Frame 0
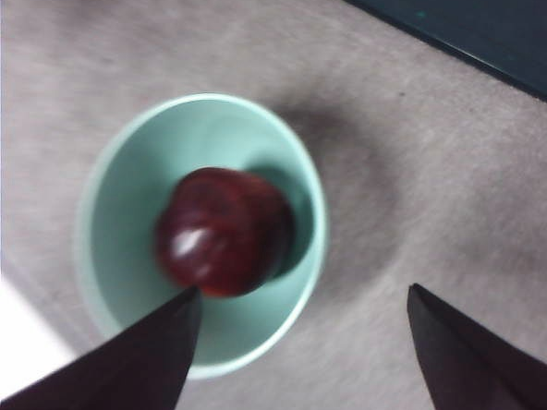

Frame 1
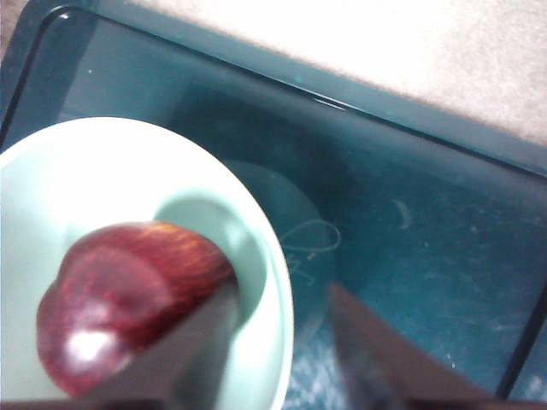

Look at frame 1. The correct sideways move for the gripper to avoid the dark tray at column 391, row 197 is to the left.
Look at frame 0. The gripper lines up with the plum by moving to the left.
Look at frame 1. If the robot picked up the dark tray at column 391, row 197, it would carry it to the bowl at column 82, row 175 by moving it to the left in the frame.
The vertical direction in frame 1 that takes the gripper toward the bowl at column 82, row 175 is up.
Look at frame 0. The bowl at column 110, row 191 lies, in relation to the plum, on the left side of it in the image.
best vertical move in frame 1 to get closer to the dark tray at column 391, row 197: up
